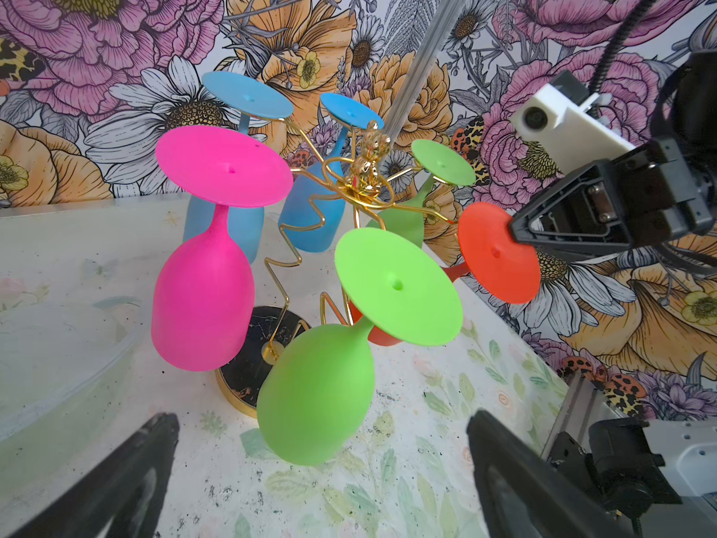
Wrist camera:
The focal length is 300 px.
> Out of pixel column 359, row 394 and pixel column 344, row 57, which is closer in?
pixel column 359, row 394
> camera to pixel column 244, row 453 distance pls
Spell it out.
thirty-four centimetres
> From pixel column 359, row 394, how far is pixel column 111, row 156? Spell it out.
fifty-five centimetres
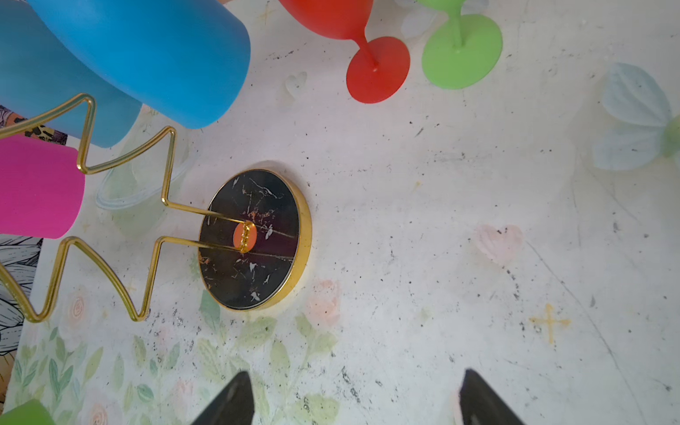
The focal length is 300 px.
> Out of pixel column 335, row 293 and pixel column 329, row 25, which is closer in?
pixel column 329, row 25
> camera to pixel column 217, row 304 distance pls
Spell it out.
thirty-seven centimetres
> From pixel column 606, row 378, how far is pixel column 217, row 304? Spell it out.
thirty-eight centimetres
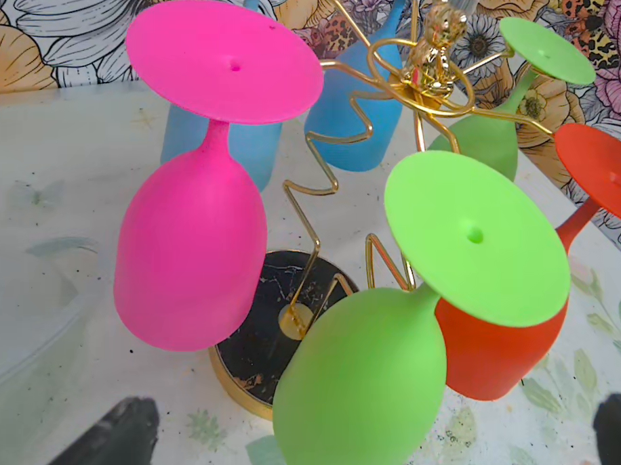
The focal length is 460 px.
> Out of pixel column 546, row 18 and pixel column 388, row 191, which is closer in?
pixel column 388, row 191
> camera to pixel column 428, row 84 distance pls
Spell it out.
twenty-four centimetres
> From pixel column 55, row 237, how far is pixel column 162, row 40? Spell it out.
thirty-five centimetres
